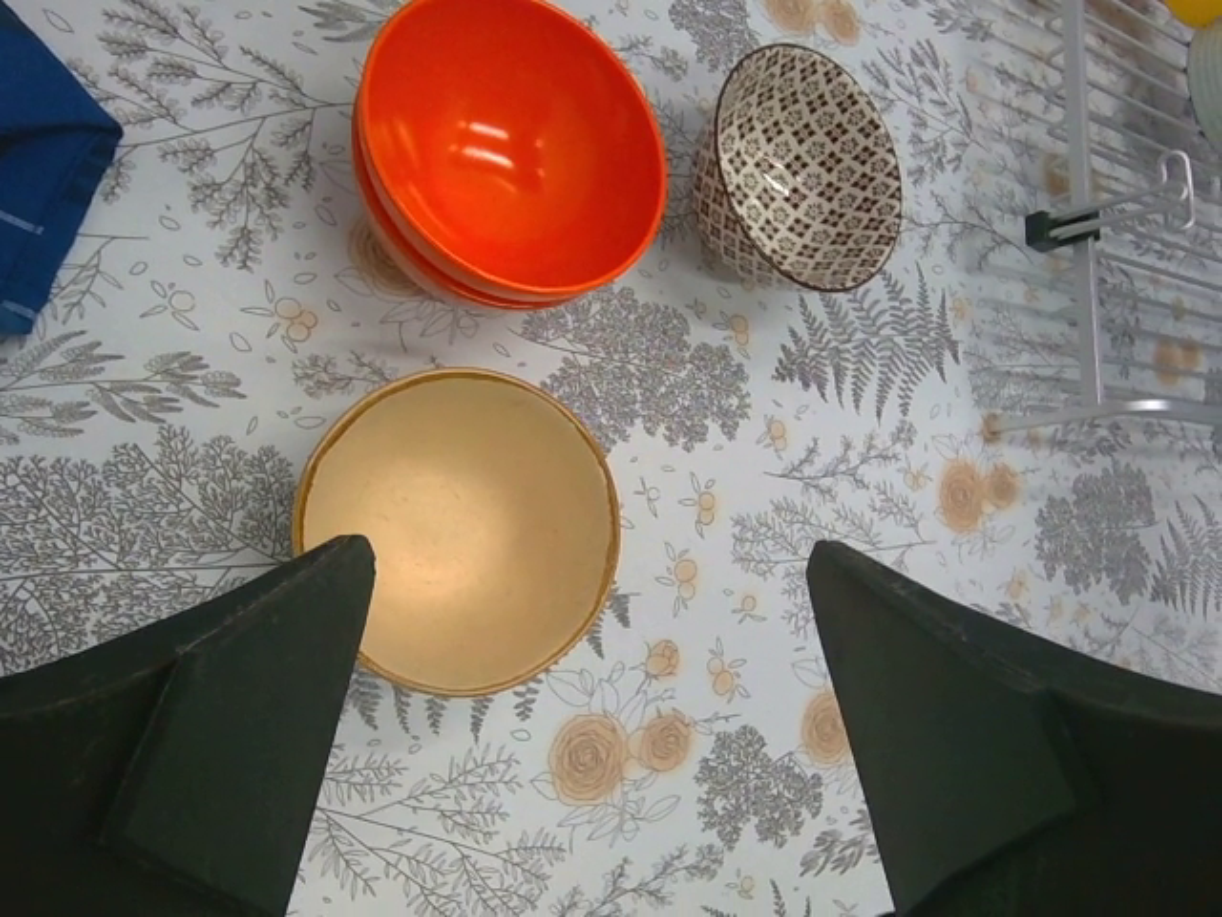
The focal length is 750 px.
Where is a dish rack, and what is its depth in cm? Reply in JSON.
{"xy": [1114, 46], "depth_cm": 59.0}
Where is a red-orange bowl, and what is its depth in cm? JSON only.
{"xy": [434, 281], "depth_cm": 26.1}
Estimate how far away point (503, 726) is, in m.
0.32
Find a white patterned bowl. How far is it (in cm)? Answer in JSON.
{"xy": [799, 190], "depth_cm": 39.8}
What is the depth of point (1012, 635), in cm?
9.5
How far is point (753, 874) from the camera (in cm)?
37.6
